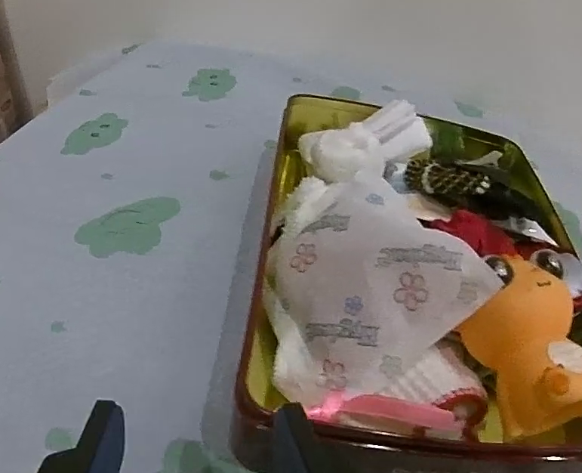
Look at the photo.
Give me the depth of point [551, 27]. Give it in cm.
Point [551, 27] has a depth from the camera of 37.4 cm.

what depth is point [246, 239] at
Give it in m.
Along the camera's viewing axis, point [246, 239] is 0.272 m out.

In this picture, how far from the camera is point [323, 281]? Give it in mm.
The distance between the lens and point [323, 281] is 193 mm.

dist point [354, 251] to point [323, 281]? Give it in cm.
Between point [354, 251] and point [323, 281], the distance is 1.8 cm.

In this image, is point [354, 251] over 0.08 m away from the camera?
yes

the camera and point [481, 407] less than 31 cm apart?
yes

